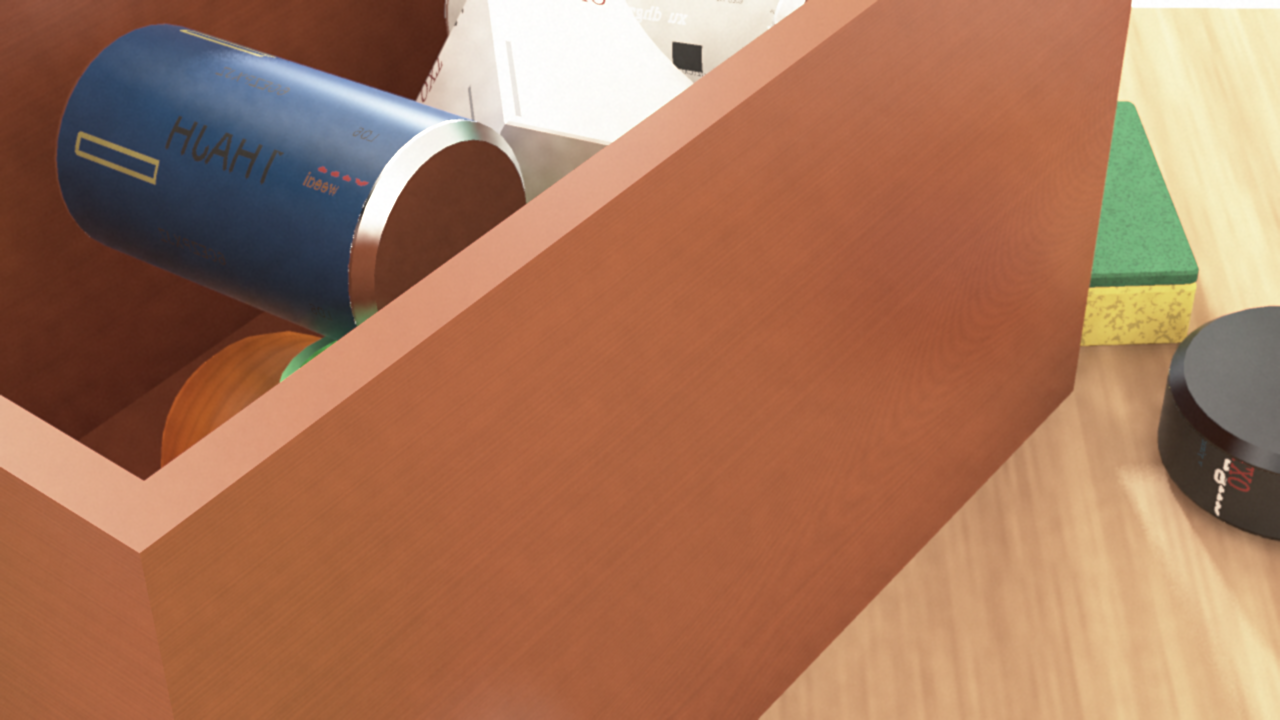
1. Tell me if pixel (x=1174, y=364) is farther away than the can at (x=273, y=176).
yes
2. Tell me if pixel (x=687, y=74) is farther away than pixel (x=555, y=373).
yes
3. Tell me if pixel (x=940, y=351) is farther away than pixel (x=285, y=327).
no
